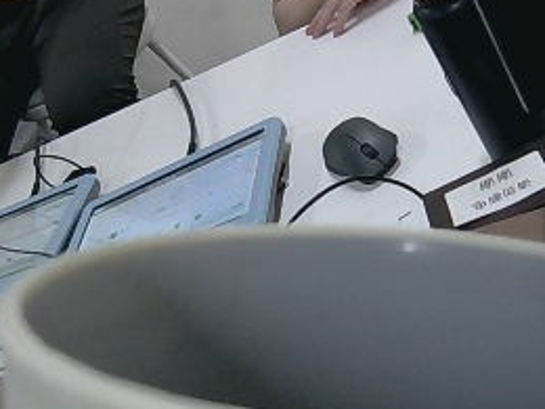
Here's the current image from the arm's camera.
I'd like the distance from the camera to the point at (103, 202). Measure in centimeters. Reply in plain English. The distance from the camera to the point at (103, 202) is 122.9 cm.
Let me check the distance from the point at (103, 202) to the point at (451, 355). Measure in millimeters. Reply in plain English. The point at (103, 202) and the point at (451, 355) sit about 1112 mm from each other.
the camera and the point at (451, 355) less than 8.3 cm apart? Nope.
